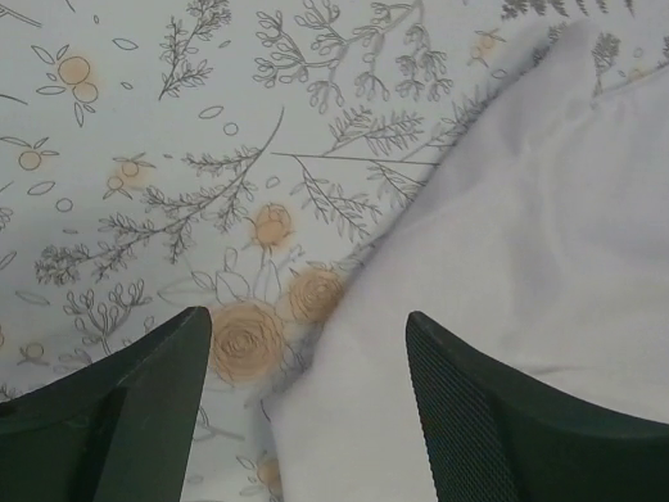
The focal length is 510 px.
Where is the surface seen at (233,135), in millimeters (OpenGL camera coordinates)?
(-46, 53, -228)

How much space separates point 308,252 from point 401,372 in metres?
0.08

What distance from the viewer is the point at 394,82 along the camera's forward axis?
249mm

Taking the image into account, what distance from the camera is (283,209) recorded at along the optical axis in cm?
23.6

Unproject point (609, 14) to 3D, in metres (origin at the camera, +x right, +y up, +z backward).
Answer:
(0.151, 0.130, -0.284)

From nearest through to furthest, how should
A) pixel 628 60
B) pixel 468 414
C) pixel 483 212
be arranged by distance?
pixel 468 414 → pixel 483 212 → pixel 628 60

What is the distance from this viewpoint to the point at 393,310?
0.26 meters

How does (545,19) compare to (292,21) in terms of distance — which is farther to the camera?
(545,19)

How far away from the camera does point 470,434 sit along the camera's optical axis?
90mm

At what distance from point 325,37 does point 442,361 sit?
0.598 ft

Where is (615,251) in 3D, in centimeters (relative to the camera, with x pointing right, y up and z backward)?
(16.0, 0.0, -29.3)

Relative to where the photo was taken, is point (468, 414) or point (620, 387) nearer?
point (468, 414)

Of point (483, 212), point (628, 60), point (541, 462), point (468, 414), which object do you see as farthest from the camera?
point (628, 60)

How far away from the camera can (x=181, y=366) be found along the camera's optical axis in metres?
0.12

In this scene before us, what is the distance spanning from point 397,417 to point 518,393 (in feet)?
0.60

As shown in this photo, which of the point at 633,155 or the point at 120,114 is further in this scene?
the point at 633,155

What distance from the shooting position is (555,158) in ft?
0.91

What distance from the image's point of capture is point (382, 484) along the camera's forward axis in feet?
0.85

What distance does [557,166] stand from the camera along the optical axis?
279 millimetres

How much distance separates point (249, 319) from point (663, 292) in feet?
0.80

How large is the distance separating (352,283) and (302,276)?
0.03m

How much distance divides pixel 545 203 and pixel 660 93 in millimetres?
99

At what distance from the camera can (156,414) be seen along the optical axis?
0.10 meters
